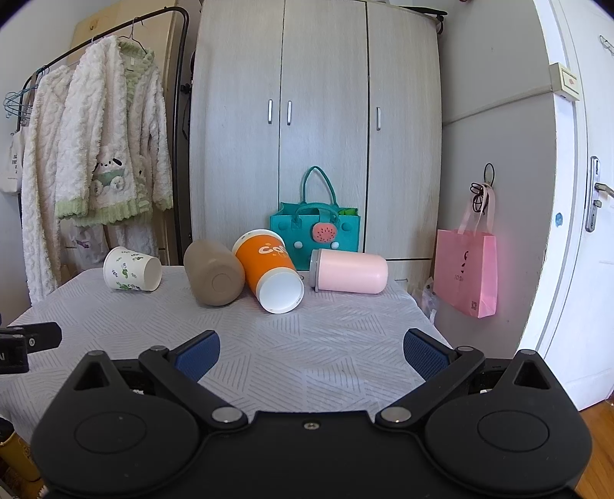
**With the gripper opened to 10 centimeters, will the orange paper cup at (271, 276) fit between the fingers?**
yes

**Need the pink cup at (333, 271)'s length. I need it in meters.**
around 0.115 meters

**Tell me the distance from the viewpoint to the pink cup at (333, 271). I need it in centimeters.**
Somewhere near 40.7 centimeters.

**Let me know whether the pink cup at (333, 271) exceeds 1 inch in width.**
yes

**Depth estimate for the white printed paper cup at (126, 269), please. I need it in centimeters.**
Its depth is about 35.9 centimeters.

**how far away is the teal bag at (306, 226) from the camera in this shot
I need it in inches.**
The camera is 35.5 inches from the teal bag at (306, 226).

